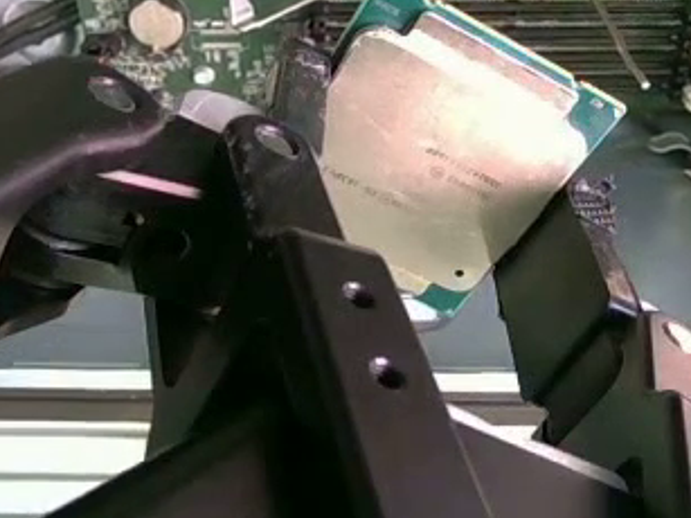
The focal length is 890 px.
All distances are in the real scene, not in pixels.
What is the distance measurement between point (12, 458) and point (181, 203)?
0.179m

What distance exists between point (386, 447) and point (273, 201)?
3.9cm

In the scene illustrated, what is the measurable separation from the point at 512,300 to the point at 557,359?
0.73 inches

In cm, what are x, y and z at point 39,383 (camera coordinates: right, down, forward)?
(-8.1, 3.3, 23.9)

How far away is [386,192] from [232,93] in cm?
21.3

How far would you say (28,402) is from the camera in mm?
243

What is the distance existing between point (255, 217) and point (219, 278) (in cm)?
1.5

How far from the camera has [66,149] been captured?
0.094 m

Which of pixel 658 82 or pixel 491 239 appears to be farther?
pixel 658 82

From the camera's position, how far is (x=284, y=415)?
0.264 ft

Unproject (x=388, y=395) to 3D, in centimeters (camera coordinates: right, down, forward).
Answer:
(0.4, 1.2, 7.8)

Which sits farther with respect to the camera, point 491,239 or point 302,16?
point 302,16

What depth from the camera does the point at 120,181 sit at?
0.103 meters

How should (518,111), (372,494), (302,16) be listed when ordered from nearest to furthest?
(372,494) → (518,111) → (302,16)

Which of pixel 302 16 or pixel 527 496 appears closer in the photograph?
pixel 527 496

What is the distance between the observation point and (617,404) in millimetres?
113

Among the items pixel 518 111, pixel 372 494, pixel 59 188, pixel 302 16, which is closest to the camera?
pixel 372 494

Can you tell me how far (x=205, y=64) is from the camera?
342 mm

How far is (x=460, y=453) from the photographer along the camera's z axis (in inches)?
3.00

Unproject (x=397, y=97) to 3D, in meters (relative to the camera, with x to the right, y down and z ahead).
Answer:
(0.008, -0.025, 0.138)

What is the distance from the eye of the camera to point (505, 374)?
0.758 feet

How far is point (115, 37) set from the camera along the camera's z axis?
335 millimetres
